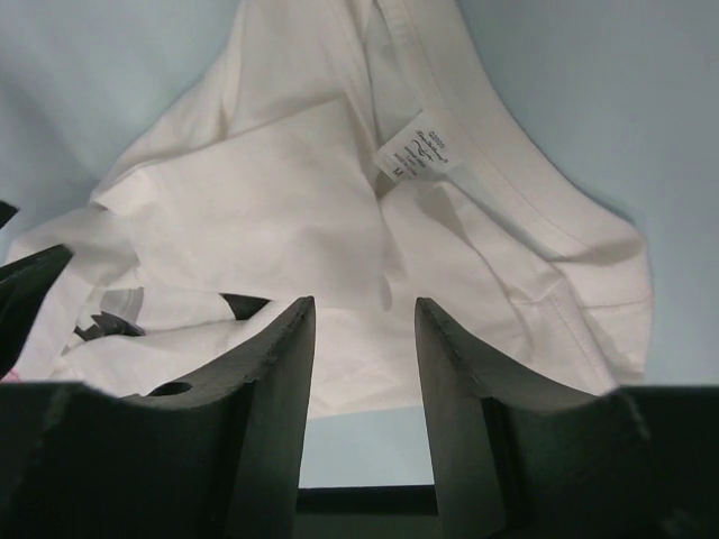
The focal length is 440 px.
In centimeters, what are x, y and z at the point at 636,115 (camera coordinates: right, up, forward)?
(11.0, 7.0, 16.2)

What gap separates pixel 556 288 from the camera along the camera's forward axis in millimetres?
200

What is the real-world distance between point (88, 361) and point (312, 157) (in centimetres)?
39.2

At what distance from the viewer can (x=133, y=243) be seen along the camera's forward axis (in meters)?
0.335

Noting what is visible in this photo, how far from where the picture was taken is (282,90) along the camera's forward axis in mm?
226

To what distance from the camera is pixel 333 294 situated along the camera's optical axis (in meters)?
0.275

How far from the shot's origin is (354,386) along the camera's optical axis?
11.95 inches

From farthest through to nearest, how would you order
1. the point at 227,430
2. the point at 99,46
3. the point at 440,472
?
the point at 99,46
the point at 440,472
the point at 227,430

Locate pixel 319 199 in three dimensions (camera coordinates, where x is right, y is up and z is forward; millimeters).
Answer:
(-28, 52, 250)

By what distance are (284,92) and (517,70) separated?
0.407 feet

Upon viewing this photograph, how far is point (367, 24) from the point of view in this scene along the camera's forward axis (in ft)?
0.603

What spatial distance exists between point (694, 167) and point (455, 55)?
4.31 inches

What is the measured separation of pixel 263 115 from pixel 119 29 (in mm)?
128

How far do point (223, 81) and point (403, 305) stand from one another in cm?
17.6

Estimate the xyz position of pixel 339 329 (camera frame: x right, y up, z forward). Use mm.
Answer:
(-17, -31, 284)

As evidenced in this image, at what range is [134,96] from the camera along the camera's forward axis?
0.929ft

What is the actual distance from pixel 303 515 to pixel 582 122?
16.88 inches

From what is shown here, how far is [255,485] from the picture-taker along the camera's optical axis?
3.00 inches

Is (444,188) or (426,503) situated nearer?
(444,188)

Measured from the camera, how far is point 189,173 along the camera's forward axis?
0.286 m

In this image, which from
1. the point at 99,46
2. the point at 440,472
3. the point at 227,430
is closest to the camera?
the point at 227,430

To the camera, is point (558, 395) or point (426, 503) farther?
point (426, 503)
